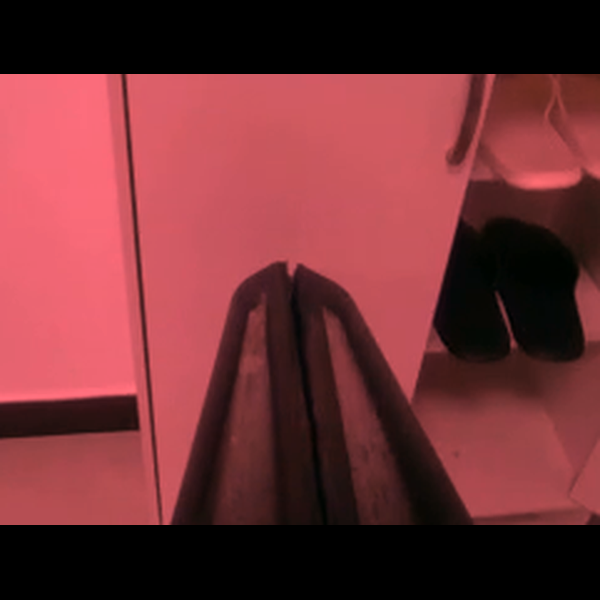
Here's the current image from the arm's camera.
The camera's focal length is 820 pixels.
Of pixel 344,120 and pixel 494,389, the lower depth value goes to pixel 344,120.
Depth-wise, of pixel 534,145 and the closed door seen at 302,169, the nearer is the closed door seen at 302,169.
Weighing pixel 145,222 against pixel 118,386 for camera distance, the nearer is pixel 145,222.
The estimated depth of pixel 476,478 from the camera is one thousand one hundred thirty-six millimetres.
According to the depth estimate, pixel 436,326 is nine hundred seventy-one millimetres from the camera.
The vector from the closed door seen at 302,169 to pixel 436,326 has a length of three hundred seventy-five millimetres.
